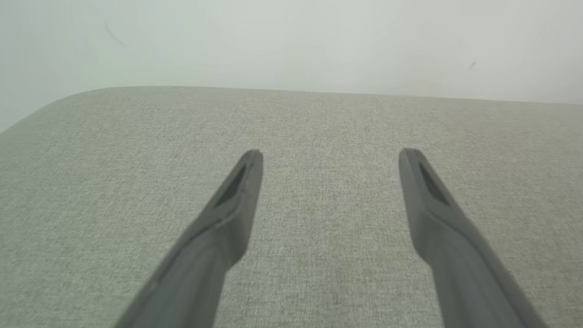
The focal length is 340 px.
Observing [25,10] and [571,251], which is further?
[25,10]

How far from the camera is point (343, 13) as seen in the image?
0.52 meters

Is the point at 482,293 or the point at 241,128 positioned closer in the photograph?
the point at 482,293

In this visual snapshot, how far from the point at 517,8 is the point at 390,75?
0.736ft

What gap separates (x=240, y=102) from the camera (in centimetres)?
38.9

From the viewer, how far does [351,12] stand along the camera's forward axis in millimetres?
518

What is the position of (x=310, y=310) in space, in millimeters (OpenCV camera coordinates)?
(10, 77, 182)

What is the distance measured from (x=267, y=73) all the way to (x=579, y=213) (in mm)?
474

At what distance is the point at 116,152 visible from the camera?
12.23 inches

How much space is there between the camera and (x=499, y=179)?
0.26 meters

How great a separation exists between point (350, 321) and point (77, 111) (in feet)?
1.22

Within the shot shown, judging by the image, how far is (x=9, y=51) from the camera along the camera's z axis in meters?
0.59

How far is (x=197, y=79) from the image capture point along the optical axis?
0.59m

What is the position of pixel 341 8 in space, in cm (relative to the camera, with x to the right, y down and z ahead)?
(7.8, -24.4, 51.6)

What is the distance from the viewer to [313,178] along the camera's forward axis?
26.3cm

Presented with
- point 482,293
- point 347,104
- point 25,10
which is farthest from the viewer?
point 25,10

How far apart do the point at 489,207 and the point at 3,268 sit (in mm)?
316

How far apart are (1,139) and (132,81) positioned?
0.27 metres

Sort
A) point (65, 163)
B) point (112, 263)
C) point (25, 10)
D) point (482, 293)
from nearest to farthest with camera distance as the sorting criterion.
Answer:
point (482, 293)
point (112, 263)
point (65, 163)
point (25, 10)

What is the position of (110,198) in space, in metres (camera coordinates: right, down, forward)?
(-0.130, 0.025, 0.260)

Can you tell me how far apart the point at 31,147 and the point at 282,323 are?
0.30m

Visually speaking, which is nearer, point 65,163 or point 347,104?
point 65,163

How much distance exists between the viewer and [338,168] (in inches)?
10.73
